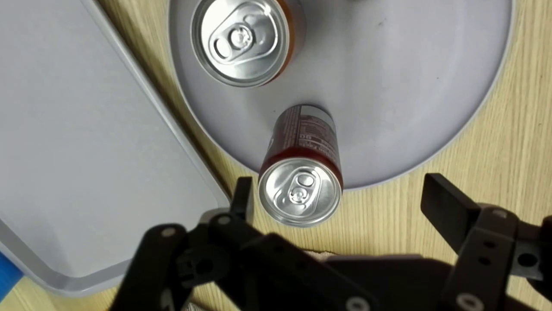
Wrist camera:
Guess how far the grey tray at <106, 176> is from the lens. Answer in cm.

Somewhere near 34.2 centimeters.

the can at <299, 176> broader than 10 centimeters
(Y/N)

N

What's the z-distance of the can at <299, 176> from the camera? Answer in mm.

Looks like 198 millimeters.

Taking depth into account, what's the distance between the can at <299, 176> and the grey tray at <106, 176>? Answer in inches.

Estimated: 9.7 inches.

